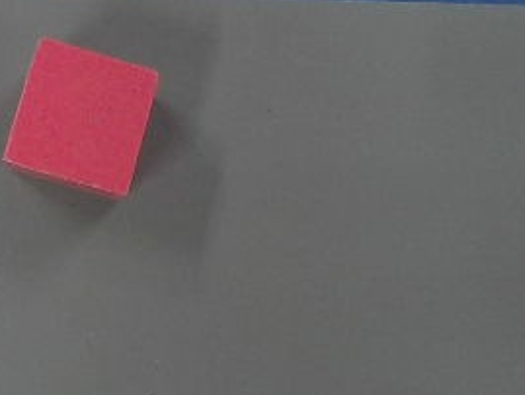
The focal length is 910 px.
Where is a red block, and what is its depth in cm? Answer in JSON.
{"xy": [80, 122], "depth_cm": 35.0}
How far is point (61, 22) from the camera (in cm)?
40.4
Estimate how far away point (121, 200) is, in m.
0.40
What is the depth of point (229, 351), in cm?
40.1
